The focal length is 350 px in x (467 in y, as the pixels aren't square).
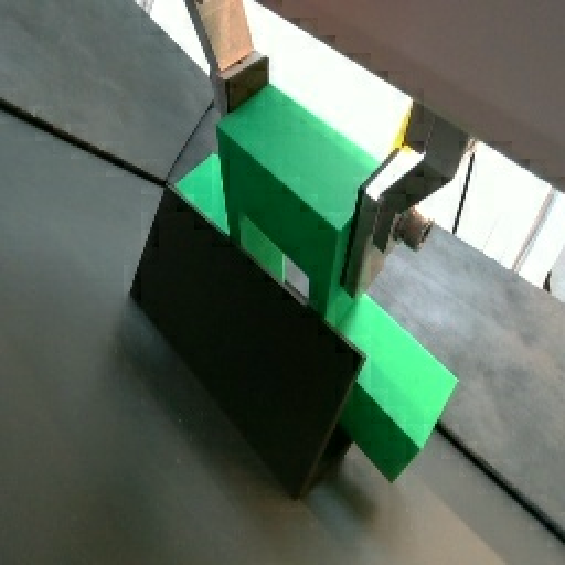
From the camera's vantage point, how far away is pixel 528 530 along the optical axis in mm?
246

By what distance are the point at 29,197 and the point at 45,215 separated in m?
0.02

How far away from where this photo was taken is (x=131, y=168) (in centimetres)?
46.2

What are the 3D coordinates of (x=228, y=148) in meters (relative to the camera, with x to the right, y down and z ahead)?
(-0.025, -0.054, 0.181)

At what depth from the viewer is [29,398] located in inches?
3.91

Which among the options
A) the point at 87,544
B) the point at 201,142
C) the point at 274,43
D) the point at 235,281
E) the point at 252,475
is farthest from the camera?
the point at 274,43

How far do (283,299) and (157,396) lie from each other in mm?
56

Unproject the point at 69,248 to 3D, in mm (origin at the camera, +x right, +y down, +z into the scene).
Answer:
(-113, -15, 187)

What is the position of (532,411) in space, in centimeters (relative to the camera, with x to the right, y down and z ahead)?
(23.7, 8.8, 31.5)

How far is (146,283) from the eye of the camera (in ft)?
0.59

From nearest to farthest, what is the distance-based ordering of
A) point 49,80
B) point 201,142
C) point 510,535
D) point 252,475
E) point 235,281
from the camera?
point 252,475 < point 235,281 < point 510,535 < point 49,80 < point 201,142

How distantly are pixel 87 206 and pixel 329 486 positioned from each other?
0.23 metres

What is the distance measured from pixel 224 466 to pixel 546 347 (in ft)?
1.21

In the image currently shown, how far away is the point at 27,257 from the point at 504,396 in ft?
1.25

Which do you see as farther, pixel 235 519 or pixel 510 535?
pixel 510 535

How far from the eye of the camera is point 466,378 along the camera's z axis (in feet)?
1.10

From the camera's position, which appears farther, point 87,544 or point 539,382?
point 539,382

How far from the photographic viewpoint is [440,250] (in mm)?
421

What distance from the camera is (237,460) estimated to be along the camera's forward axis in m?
0.13

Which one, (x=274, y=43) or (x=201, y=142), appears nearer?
(x=201, y=142)

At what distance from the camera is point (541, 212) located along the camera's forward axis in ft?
1.49

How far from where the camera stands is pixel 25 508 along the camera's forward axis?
3.00 inches

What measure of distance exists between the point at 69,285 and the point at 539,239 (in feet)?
1.76
